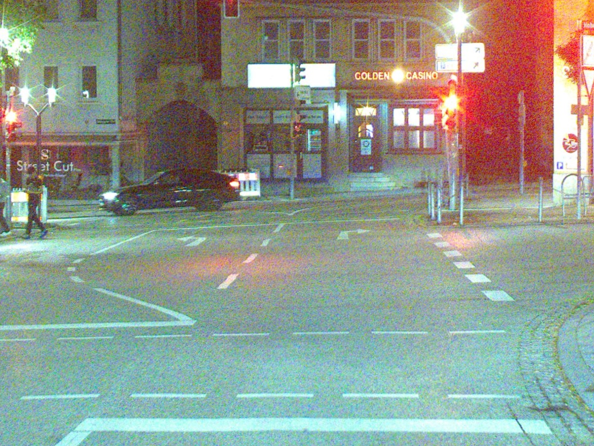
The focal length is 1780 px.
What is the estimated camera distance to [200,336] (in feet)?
52.8

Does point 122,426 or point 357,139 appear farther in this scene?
point 357,139

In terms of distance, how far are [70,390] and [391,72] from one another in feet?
187

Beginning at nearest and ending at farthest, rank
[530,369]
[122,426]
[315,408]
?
[122,426], [315,408], [530,369]

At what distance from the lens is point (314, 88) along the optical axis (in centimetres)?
6650

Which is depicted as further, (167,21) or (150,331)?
(167,21)

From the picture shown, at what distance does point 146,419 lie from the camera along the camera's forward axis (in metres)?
10.9

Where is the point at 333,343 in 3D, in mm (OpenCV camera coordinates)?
(314, 1025, 15286)

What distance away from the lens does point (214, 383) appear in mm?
12689

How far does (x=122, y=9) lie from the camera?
68.2 m

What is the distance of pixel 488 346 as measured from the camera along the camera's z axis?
590 inches

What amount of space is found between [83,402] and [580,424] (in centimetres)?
322

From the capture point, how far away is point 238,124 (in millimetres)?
69744

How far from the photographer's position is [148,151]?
7021cm

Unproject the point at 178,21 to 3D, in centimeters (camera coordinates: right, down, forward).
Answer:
(-485, -819, 7329)

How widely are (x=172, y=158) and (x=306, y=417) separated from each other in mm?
61875

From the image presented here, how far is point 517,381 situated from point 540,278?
10.0 m

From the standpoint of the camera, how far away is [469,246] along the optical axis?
31.4 m

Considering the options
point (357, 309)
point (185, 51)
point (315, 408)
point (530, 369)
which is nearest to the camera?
point (315, 408)

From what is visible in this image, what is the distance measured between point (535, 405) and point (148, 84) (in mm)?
59180

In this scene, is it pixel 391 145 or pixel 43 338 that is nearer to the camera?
pixel 43 338

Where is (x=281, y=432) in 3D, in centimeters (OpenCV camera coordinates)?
(-9, 120, 1033)

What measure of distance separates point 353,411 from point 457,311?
6.94 meters
